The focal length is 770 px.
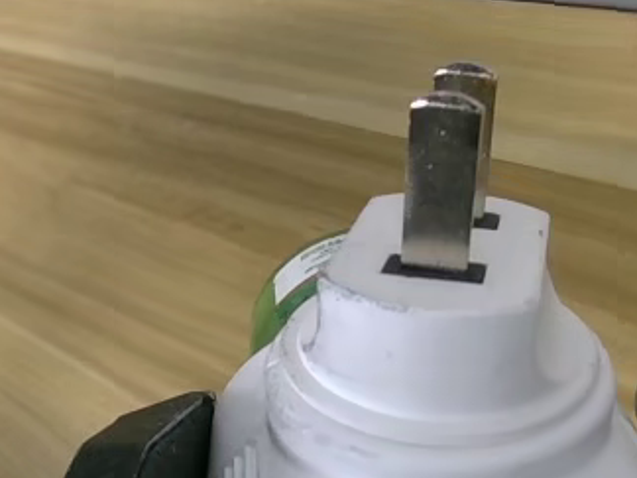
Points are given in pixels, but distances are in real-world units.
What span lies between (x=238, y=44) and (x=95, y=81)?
0.307ft

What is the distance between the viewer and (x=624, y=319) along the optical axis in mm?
226

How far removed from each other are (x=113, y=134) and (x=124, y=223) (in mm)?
47

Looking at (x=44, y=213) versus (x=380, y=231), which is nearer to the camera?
(x=380, y=231)

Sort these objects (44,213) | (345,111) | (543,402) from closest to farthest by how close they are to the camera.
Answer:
(543,402) → (345,111) → (44,213)

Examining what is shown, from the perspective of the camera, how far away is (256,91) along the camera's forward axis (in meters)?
0.334

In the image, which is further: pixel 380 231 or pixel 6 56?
pixel 6 56

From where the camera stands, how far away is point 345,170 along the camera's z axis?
298 mm

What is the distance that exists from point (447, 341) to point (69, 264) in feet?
1.112

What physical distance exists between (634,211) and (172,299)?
0.194m

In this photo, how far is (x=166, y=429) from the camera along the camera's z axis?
0.081 metres

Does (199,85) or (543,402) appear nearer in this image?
(543,402)

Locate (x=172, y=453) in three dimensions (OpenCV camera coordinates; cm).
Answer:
(-1.5, 2.3, 8.0)

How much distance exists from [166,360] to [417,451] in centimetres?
27.5

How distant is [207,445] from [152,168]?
281 millimetres

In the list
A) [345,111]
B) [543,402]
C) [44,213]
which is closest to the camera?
[543,402]

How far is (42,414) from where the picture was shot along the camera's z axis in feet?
1.215

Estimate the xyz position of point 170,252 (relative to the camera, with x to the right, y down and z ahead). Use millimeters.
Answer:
(-64, 7, 342)

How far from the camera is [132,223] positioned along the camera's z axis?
1.181 ft

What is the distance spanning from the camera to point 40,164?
41.2 cm

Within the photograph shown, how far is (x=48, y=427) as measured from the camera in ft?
1.203

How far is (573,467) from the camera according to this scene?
0.071 m

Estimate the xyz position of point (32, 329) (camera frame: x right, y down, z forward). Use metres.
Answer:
(-0.142, 0.046, 0.387)
